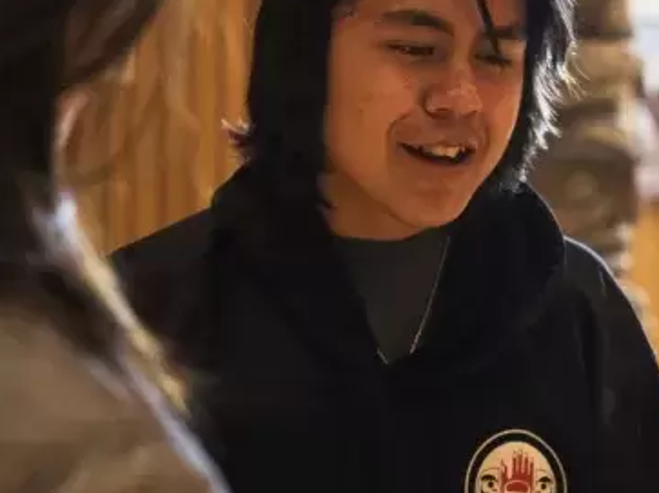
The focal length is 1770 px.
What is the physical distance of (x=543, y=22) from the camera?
1.30 m

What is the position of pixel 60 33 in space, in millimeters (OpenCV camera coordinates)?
(-85, -68, 578)

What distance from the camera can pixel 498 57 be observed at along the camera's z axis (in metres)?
1.27

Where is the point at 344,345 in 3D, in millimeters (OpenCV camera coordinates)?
(10, 67, 1207)

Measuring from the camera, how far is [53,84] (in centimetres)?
58

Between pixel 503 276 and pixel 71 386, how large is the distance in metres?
0.77

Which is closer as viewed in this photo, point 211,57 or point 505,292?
point 505,292

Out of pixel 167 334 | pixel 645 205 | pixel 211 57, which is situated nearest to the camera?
pixel 167 334

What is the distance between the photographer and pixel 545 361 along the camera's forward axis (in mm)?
1254

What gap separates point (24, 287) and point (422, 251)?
77 cm

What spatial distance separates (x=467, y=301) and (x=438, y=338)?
1.4 inches

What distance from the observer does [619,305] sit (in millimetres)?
1298

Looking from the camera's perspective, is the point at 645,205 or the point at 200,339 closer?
the point at 200,339

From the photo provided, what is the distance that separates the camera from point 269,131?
51.6 inches

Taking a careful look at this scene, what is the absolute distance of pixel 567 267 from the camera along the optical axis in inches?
50.5

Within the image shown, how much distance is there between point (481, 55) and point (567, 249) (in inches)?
6.1

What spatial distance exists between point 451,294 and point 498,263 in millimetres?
47

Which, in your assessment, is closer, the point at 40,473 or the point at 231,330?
the point at 40,473

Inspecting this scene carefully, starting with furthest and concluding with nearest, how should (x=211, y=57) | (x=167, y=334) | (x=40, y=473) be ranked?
(x=211, y=57) → (x=167, y=334) → (x=40, y=473)

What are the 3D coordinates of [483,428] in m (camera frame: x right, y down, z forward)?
(0.11, 0.13, 1.22)

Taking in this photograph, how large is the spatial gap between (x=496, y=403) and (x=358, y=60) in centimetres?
26

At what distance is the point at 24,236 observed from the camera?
21.7 inches

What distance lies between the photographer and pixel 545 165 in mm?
2371
